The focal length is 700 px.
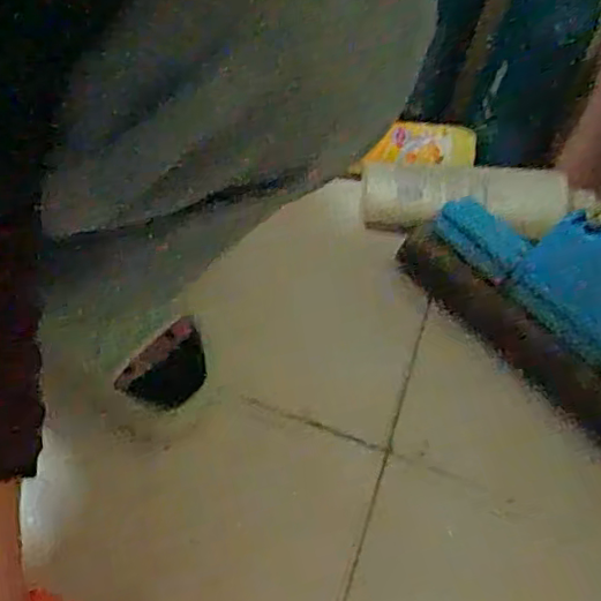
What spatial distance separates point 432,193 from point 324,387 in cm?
21.1

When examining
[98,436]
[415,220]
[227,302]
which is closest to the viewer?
[98,436]

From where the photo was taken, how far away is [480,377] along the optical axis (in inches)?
23.04

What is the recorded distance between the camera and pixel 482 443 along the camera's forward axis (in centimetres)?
57.5

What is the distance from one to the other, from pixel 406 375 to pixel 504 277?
11.5 centimetres

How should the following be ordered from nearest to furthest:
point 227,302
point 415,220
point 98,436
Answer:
point 98,436, point 227,302, point 415,220

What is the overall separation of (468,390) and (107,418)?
11.41 inches

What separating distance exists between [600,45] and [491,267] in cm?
21.5

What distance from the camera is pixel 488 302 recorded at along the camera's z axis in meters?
0.59

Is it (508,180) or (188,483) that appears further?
(508,180)

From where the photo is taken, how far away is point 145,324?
523 millimetres

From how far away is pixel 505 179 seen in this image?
0.68 meters

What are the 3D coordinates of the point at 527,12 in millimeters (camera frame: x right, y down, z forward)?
(208, -265, 651)

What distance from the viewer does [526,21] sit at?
2.150 ft

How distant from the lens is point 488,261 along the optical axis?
1.972 feet

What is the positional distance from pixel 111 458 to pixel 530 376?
1.082 feet

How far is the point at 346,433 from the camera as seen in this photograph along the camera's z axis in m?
0.56

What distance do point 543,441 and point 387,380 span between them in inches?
5.02

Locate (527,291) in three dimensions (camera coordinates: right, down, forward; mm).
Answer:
(183, -8, 581)

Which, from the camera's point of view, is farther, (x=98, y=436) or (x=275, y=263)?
(x=275, y=263)

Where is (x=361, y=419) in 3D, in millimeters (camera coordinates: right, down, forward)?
(48, 95, 568)

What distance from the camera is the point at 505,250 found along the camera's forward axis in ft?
1.96

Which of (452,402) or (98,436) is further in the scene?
(452,402)
